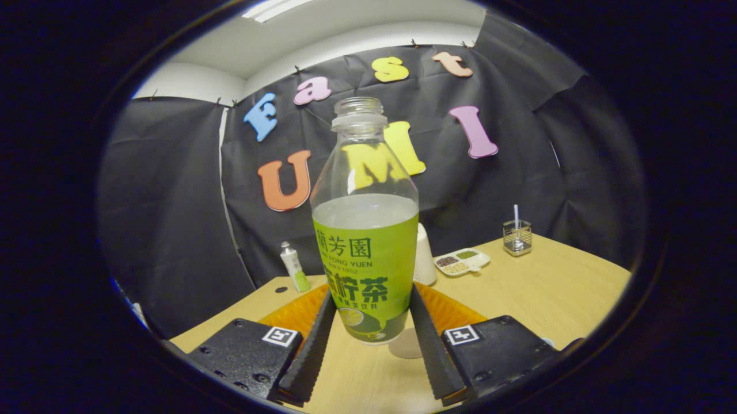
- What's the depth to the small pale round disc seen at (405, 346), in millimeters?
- Depth: 226 millimeters.
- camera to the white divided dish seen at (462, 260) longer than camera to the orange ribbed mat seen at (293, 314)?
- yes
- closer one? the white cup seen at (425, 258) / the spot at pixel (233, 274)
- That would be the white cup seen at (425, 258).
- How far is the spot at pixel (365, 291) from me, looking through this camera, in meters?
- Roughly 0.098 meters from the viewpoint.
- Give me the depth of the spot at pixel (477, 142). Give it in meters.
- About 0.673 meters from the camera.
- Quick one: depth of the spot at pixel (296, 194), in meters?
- Depth: 0.764 meters.
